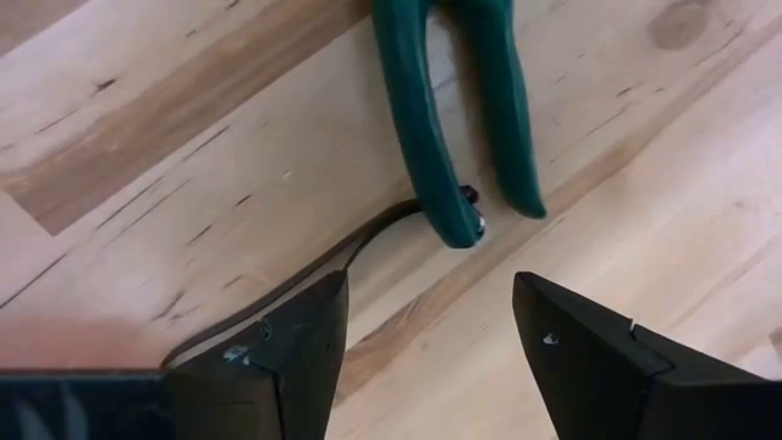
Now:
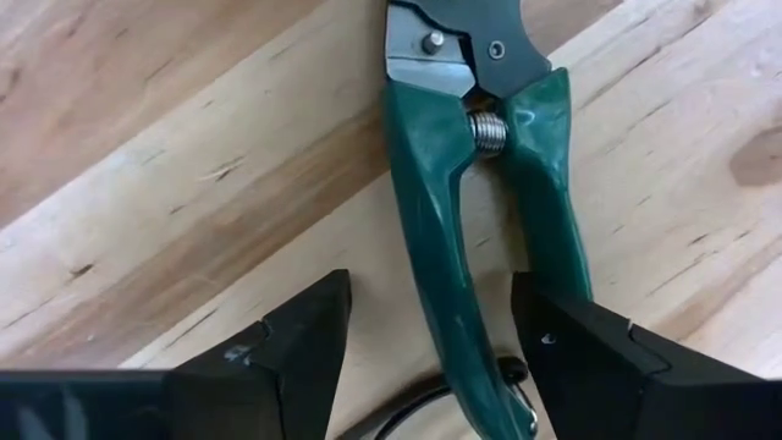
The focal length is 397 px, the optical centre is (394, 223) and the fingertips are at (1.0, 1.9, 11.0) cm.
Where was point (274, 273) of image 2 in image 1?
[277, 96]
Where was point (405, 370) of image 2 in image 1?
[386, 190]
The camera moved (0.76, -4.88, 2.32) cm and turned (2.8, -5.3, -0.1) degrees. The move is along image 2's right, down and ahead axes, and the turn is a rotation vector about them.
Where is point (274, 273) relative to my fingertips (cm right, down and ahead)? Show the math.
In image 1: (277, 96)
Lens distortion: small
With the camera's turn undone = (277, 96) rotated by (-2.8, 5.3, 0.1) degrees = (318, 119)
Parallax in y = 119 - 273 = -154 px
Pixels from centre = 119 - 223 = -104 px
Depth = (focal length * move down - pixels from centre * move ahead) / parallax = (397 * (-4.88) - (-104) * 2.32) / (-154) = (-1937.36 - (-241.28)) / (-154) = -1696.08 / (-154) = 11.0 cm
Right of the camera = (x - centre x) * depth / focal length = (274 - 394) * 11.0 / 397 = -3.3 cm
Down from the camera = (y - centre y) * depth / focal length = (273 - 223) * 11.0 / 397 = 1.4 cm
From the fingertips = (right, down, depth) - fingertips = (-3.3, 1.4, 11.0) - (1.0, 1.9, 11.0) = (-4.3, -0.5, 0.0) cm
Is that point where the fingertips would close? maybe
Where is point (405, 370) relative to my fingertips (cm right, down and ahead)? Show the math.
In image 1: (386, 190)
Lens distortion: small
With the camera's turn undone = (386, 190) rotated by (-2.8, 5.3, 0.1) degrees = (423, 209)
Parallax in y = 209 - 370 = -161 px
Pixels from centre = 209 - 223 = -14 px
Depth = (focal length * move down - pixels from centre * move ahead) / parallax = (397 * (-4.88) - (-14) * 2.32) / (-161) = (-1937.36 - (-32.48)) / (-161) = -1904.88 / (-161) = 11.8 cm
Right of the camera = (x - centre x) * depth / focal length = (405 - 394) * 11.8 / 397 = 0.3 cm
Down from the camera = (y - centre y) * depth / focal length = (370 - 223) * 11.8 / 397 = 4.4 cm
From the fingertips = (right, down, depth) - fingertips = (0.3, 4.4, 11.8) - (1.0, 1.9, 11.0) = (-0.7, 2.5, 0.8) cm
Is that point where the fingertips would close? no
